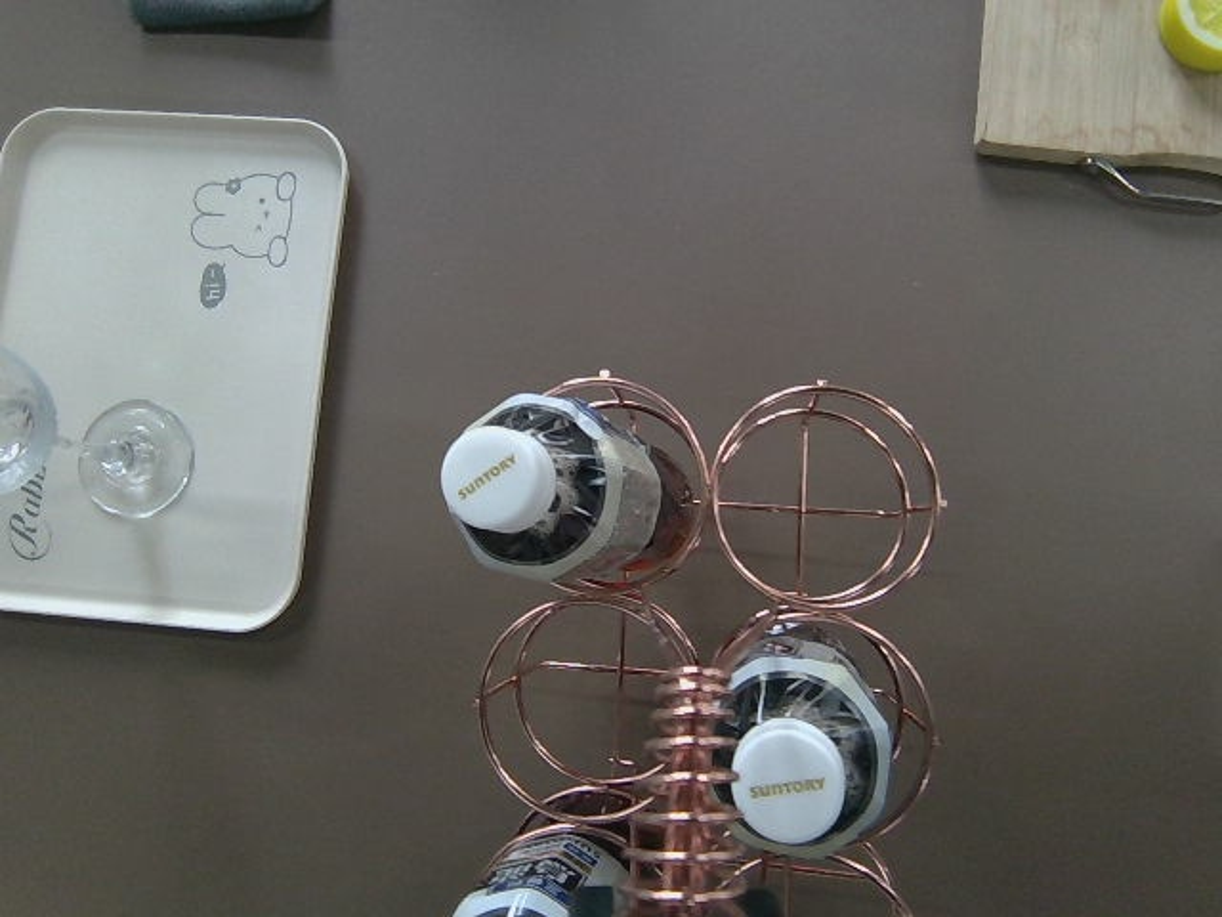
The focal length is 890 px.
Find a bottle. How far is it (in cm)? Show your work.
Location: (558, 495)
Edge pixels: (561, 579), (578, 402)
Apparent size = √((578 - 561)² + (579 - 402)²) = 178 px
Physical size ≈ 6.1 cm
Distance from the camera = focal length × physical size / apparent size = 890 × 6.1 / 178 = 30.5 cm
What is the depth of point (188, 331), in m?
0.54
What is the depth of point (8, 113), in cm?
56.1
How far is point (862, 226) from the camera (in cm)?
52.2
